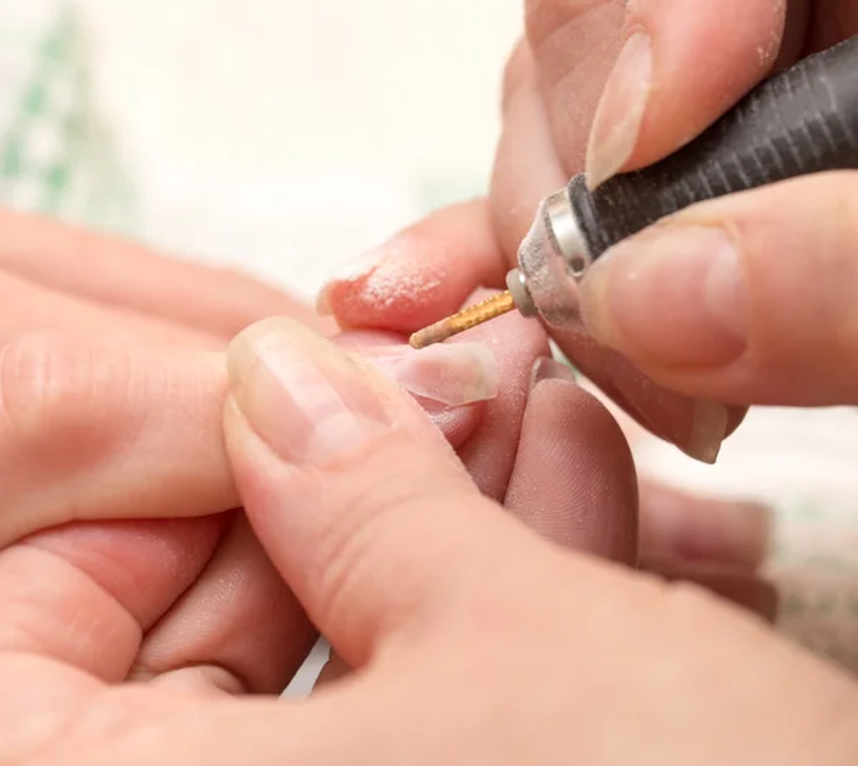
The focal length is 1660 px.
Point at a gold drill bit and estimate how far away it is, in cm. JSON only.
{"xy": [464, 320], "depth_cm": 16.4}
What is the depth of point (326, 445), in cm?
14.3
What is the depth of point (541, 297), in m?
0.15
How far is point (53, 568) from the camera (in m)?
0.16
